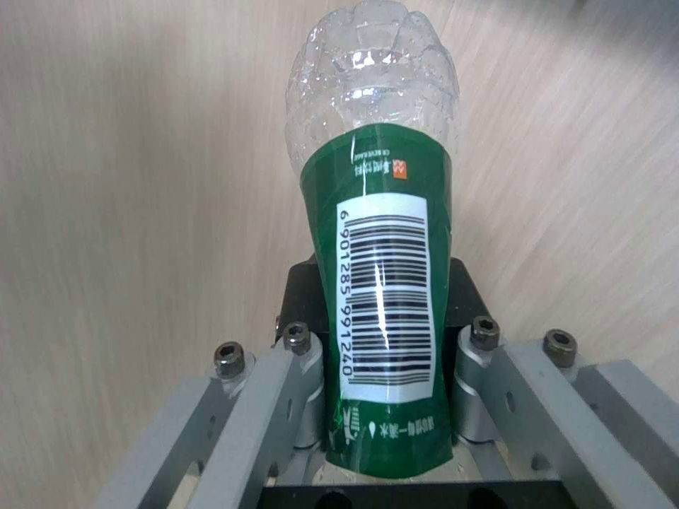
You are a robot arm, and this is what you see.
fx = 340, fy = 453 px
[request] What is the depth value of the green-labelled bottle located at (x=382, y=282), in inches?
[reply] Estimated at 3.4 in.
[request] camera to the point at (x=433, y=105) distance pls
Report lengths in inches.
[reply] Close to 4.1 in.
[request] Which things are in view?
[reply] A plastic bottle, a gripper and a wood-grain surface.
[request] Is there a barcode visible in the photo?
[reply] Yes, a black-and-white barcode is visible.
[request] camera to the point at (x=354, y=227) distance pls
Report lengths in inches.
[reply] Roughly 3.6 in.
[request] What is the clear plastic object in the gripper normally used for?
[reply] It is normally used for holding drinks such as water.
